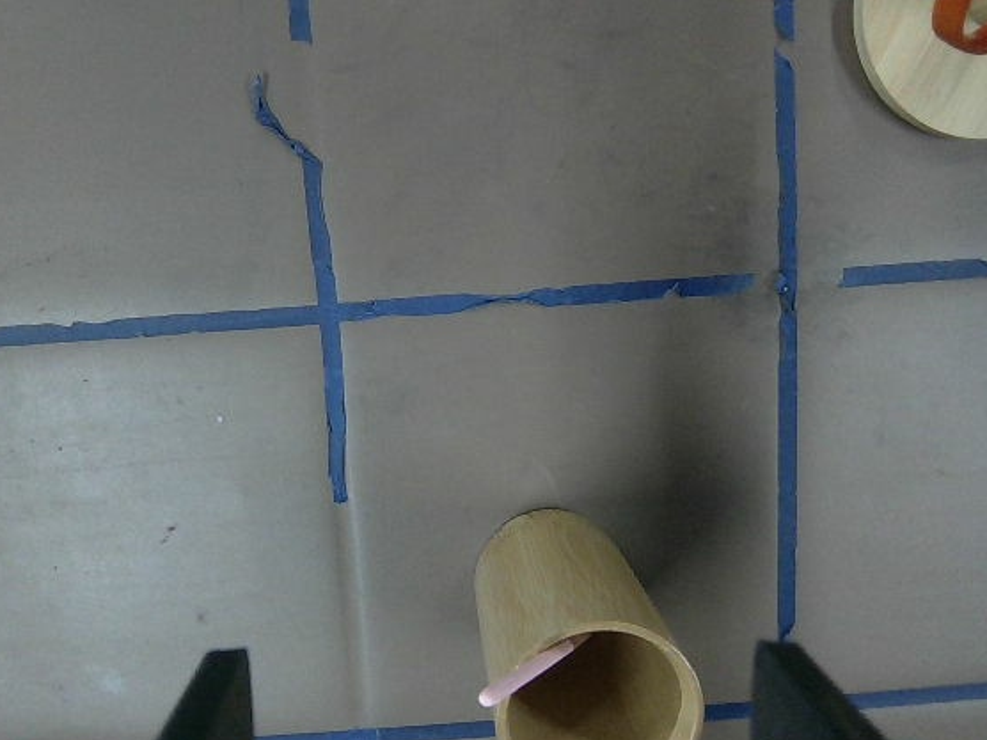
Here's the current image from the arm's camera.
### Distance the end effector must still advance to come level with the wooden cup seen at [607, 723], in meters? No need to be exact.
0.20 meters.

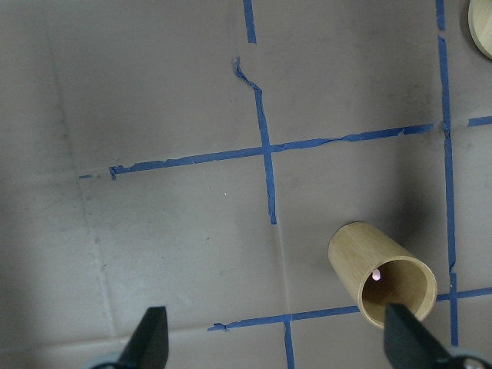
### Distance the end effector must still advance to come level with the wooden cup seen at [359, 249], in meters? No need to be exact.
0.24 meters.

